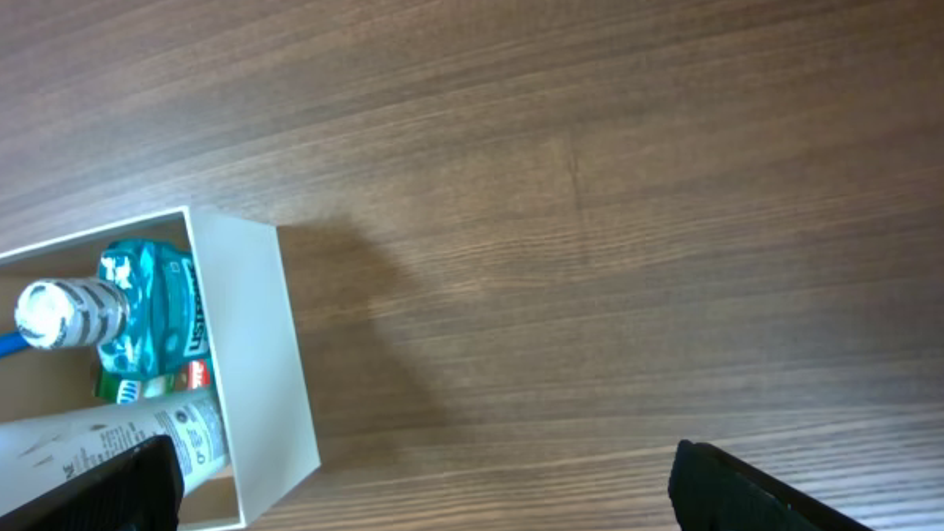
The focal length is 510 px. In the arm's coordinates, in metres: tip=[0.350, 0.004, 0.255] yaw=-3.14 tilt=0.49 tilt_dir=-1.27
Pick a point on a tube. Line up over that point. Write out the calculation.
Tube: pixel (7, 460)
Spot straight below the gripper: (500, 339)
Offset right in the image ≈ -0.188 m
Offset up in the image ≈ -0.037 m
Image right, in the arm's axes = (cos(yaw), sin(yaw)) = (cos(-3.14), sin(-3.14)) = (-1.000, -0.002)
Image up, in the arm's axes = (-sin(yaw), cos(yaw)) = (0.002, -1.000)
Move = offset right · image right + offset up · image up = -0.188 · (-1.000, -0.002) + (-0.037) · (0.002, -1.000) = (0.188, 0.037) m
New position = tip + move = (0.350, 0.004) + (0.188, 0.037) = (0.538, 0.041) m
Distance to move = √(0.188² + 0.037²) = 0.192 m
Already lined up (within 0.02 m)? 0.192 ≥ 0.02, so no
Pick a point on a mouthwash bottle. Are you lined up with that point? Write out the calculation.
Mouthwash bottle: pixel (130, 313)
Spot straight below the gripper: (500, 339)
Offset right in the image ≈ -0.178 m
Offset up in the image ≈ 0.020 m
Image right, in the arm's axes = (cos(yaw), sin(yaw)) = (cos(-3.14), sin(-3.14)) = (-1.000, -0.002)
Image up, in the arm's axes = (-sin(yaw), cos(yaw)) = (0.002, -1.000)
Move = offset right · image right + offset up · image up = -0.178 · (-1.000, -0.002) + 0.020 · (0.002, -1.000) = (0.178, -0.020) m
New position = tip + move = (0.350, 0.004) + (0.178, -0.020) = (0.528, -0.016) m
Distance to move = √(0.178² + (-0.020)²) = 0.179 m
Lined up (within 0.02 m)? 0.179 ≥ 0.02, so no
